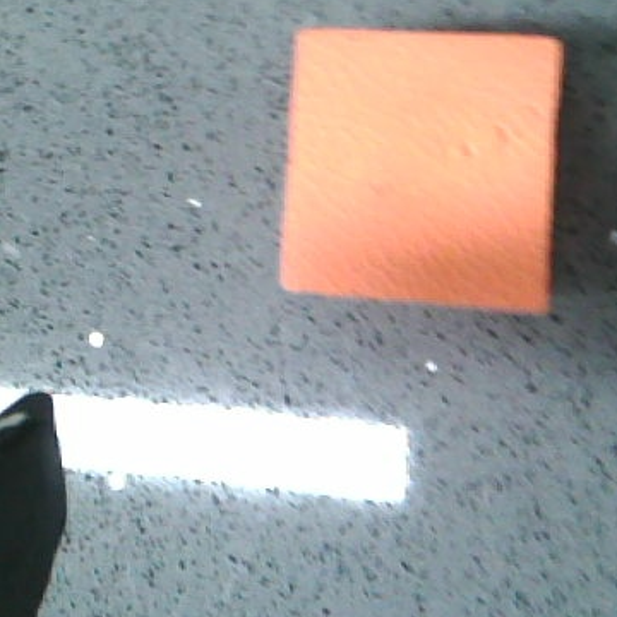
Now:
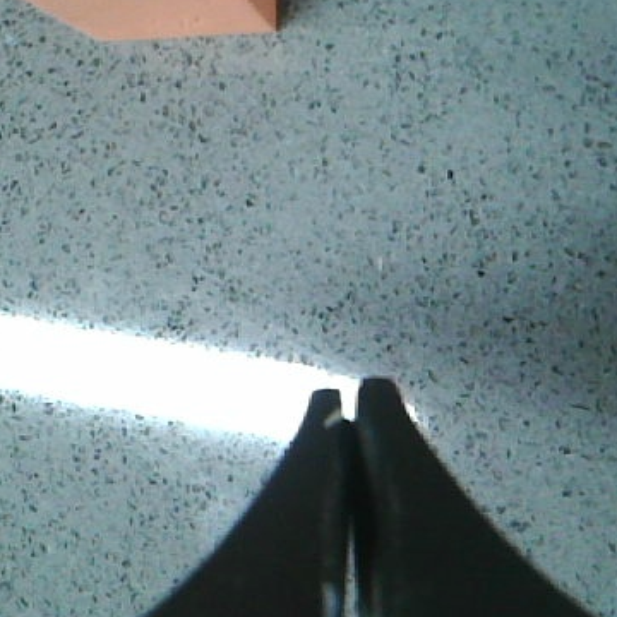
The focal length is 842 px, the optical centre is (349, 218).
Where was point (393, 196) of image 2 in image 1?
hidden
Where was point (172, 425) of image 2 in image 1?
out of view
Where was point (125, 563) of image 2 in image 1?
out of view
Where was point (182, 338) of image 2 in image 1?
out of view
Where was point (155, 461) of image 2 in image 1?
out of view
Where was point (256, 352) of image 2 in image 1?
out of view
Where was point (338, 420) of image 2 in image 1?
on the gripper
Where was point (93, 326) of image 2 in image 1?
out of view
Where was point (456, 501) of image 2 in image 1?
on the gripper
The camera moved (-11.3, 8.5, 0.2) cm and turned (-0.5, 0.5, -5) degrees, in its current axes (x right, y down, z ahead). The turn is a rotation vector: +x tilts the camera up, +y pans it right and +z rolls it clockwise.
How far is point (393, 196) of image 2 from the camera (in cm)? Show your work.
Same point in image 1: hidden, so can't triangulate
Depth ≈ 26.2 cm
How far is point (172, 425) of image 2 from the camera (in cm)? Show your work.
Same point in image 1: out of view, so can't triangulate
Depth ≈ 26.8 cm
